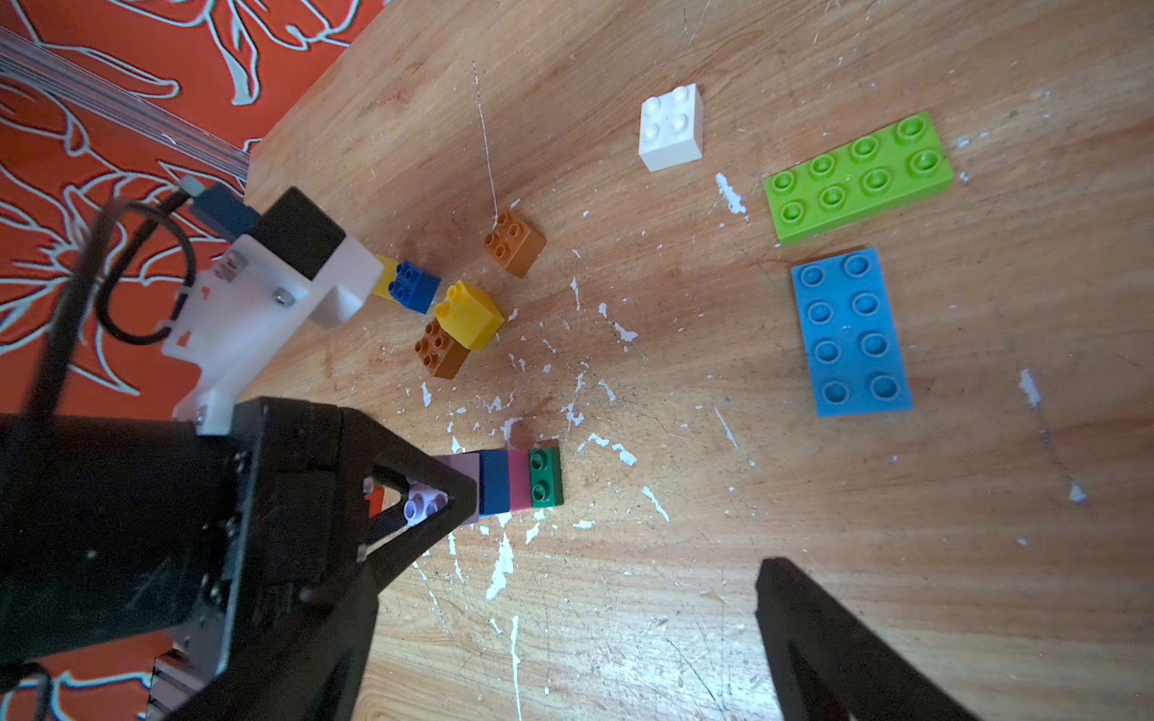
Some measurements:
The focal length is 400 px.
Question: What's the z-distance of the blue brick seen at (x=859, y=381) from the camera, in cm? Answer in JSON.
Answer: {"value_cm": 16.6}

